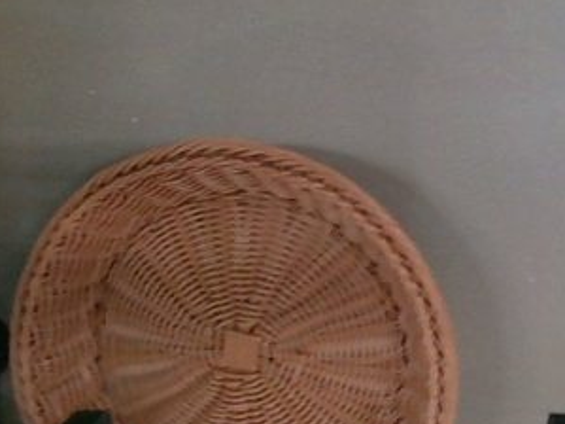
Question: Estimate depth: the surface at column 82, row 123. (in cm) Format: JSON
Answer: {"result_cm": 53.4}

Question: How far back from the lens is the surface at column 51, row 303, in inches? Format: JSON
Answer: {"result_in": 20.2}

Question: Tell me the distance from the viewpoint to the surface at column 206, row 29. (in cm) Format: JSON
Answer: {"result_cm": 50.1}

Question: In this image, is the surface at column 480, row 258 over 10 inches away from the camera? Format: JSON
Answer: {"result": true}

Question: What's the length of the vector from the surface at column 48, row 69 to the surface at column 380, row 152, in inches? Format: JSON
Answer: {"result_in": 9.4}

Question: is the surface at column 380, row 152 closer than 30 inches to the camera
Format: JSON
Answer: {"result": true}

